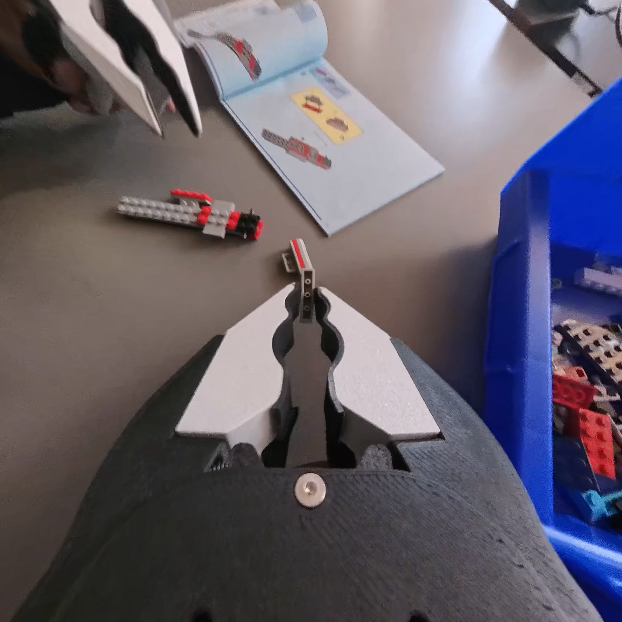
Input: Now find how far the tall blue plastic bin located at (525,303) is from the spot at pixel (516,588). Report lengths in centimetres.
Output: About 13.0cm
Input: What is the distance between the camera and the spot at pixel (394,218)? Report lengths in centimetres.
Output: About 21.6cm
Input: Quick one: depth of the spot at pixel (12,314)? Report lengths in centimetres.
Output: About 19.1cm
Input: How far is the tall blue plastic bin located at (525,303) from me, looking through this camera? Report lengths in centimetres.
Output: About 13.3cm
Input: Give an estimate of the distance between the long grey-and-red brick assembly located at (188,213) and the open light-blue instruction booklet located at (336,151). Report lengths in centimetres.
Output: About 14.4cm
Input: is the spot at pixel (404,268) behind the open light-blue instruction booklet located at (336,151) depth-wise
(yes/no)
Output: No
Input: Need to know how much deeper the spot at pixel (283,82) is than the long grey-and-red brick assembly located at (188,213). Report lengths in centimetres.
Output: About 6.3cm
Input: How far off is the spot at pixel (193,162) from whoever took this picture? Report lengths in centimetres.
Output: About 24.2cm
